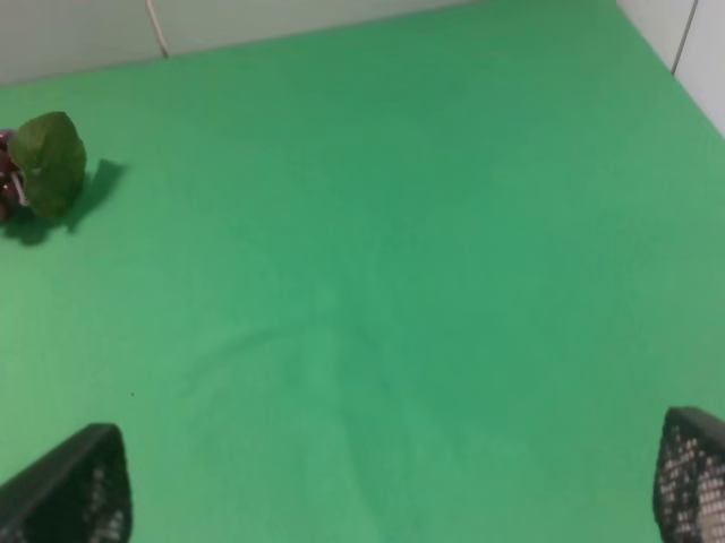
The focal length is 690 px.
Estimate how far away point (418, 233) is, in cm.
48.7
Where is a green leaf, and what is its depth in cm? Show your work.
Pixel: (47, 147)
Endpoints: (34, 119), (70, 208)
Apparent span = sqrt((70 - 34)**2 + (208 - 119)**2) = 96 px
Real span ~ 6.8 cm
Distance from the camera = focal length * real span / apparent span = 690 * 6.8 / 96 = 48.9 cm
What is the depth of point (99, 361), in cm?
44.0
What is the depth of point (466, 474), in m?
0.375
